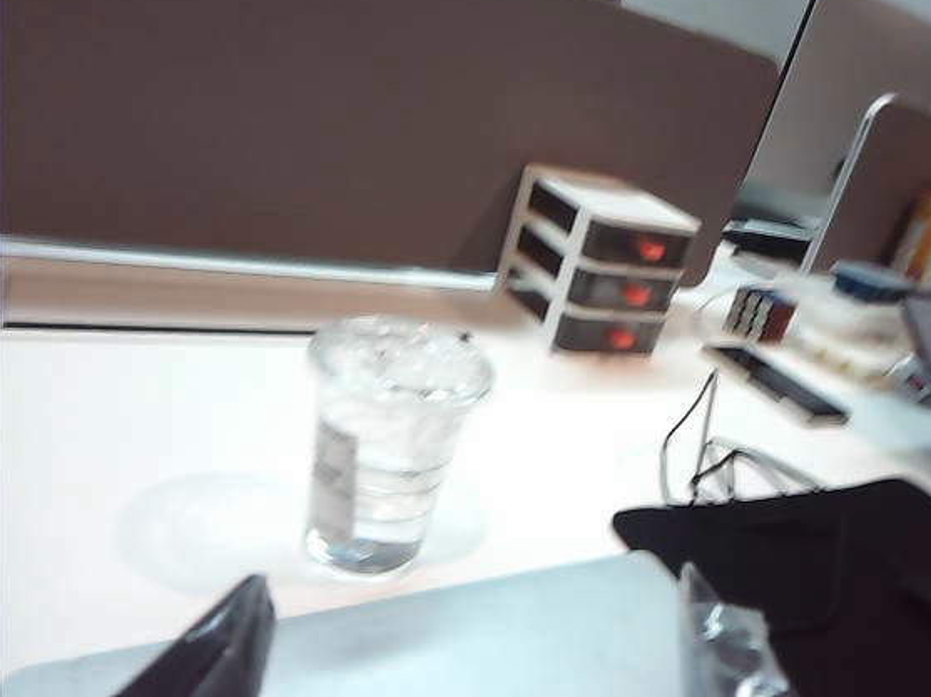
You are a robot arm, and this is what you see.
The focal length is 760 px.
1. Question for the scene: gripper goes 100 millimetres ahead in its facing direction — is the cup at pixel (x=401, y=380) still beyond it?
yep
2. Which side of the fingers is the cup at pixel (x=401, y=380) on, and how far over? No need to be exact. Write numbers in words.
left sixty-four millimetres
